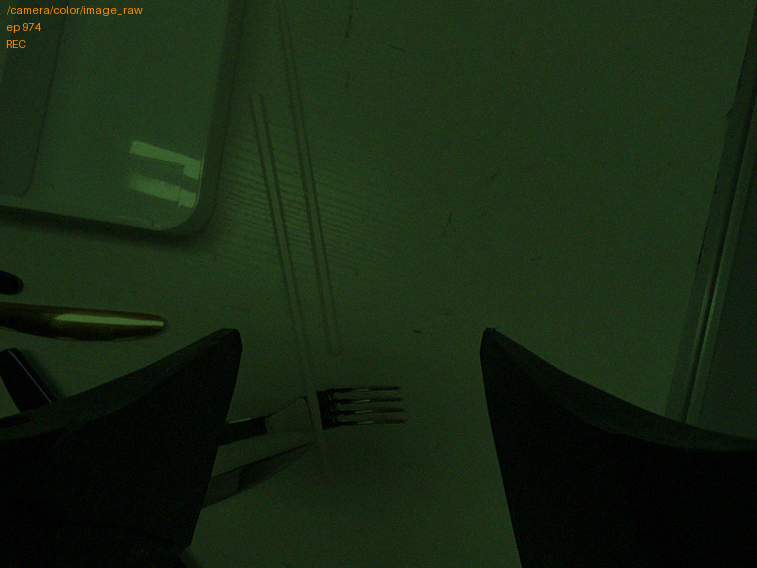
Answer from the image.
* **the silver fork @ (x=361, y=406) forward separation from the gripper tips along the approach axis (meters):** 0.042
